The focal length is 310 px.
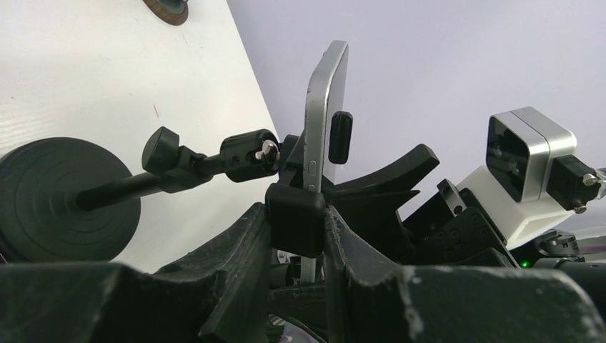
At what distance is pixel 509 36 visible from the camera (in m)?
0.542

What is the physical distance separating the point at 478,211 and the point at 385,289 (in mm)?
174

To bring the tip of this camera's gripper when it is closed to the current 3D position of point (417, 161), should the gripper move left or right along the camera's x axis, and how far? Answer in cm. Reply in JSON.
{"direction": "right", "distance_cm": 8.5}

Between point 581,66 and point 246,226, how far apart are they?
691 mm

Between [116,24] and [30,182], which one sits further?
[116,24]

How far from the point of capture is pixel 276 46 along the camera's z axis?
64.2cm

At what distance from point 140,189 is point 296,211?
14.9cm

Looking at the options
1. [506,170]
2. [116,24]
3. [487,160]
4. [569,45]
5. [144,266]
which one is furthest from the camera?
[569,45]

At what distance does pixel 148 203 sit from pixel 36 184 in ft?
0.359

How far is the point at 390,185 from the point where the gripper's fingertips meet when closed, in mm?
102

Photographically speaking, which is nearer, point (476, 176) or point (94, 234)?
point (476, 176)

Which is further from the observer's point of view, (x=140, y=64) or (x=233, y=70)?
(x=233, y=70)

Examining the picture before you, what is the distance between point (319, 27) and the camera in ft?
2.003

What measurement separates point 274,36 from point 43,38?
1.423ft

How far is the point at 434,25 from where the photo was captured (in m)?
0.562

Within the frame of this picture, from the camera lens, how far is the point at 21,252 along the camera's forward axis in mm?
213

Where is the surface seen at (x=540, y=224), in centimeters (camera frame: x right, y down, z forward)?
(13.2, 2.8, 17.4)

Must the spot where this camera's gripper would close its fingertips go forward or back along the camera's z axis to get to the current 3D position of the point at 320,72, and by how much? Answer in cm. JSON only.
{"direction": "back", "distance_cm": 2.2}

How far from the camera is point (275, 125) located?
0.707 m

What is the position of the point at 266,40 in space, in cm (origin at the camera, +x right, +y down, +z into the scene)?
(-8.4, -28.0, 64.1)

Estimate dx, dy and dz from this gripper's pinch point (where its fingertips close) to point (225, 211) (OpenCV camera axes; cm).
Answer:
(-11.4, 3.6, 30.2)

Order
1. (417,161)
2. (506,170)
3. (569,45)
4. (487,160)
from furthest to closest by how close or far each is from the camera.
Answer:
1. (569,45)
2. (417,161)
3. (487,160)
4. (506,170)

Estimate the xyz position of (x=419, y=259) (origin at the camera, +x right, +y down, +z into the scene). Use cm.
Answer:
(7.3, 5.5, 20.3)

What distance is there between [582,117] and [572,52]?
0.400 feet

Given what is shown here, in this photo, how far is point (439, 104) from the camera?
61.1 centimetres

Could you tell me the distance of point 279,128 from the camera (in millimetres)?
706

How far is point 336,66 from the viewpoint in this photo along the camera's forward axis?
0.134 metres
